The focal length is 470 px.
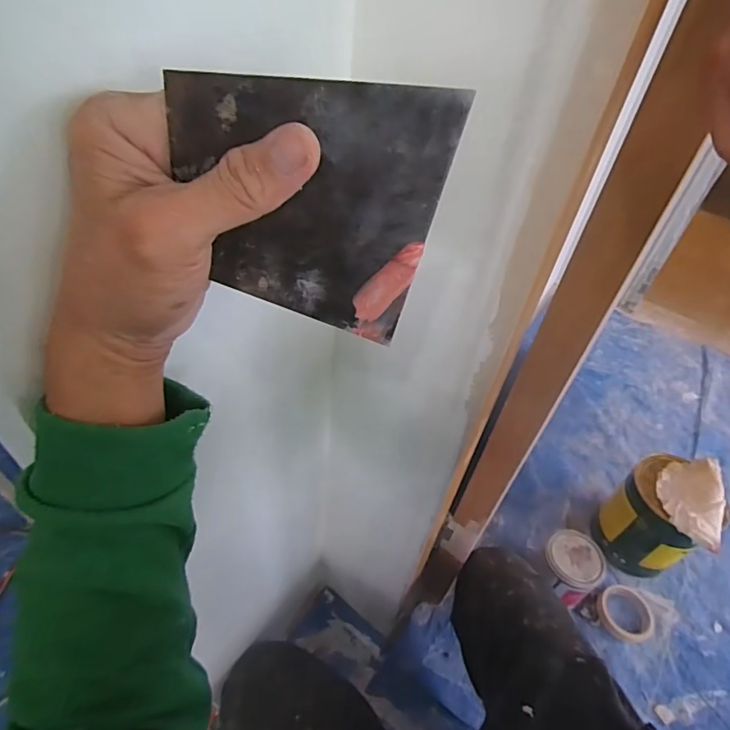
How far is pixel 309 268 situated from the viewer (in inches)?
7.90

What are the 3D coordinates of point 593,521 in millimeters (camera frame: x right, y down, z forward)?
(485, 332, 1009)

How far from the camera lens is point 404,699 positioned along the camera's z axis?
2.518ft

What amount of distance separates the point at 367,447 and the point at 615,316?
1.31 metres

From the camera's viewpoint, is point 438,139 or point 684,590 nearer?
point 438,139

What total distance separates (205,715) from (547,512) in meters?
0.89

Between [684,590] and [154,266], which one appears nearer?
[154,266]

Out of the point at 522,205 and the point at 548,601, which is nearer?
the point at 522,205

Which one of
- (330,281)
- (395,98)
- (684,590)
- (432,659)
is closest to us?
(395,98)

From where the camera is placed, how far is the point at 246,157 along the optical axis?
0.519 feet

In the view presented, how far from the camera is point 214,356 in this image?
30.2 cm

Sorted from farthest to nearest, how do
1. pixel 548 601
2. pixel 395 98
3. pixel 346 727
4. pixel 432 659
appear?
1. pixel 432 659
2. pixel 548 601
3. pixel 346 727
4. pixel 395 98

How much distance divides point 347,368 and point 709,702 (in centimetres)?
89.1

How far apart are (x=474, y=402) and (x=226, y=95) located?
288mm

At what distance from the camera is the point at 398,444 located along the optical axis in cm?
48.6

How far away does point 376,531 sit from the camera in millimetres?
621

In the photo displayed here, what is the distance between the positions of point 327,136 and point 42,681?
0.28 metres

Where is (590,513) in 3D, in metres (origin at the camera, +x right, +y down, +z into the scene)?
(0.497, 0.329, 1.048)

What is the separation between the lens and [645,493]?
853 mm

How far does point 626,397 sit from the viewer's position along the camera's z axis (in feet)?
4.15

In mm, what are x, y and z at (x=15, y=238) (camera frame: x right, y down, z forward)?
(-127, -46, 172)

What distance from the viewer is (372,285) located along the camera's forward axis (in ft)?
0.66

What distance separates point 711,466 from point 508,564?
45.9 cm
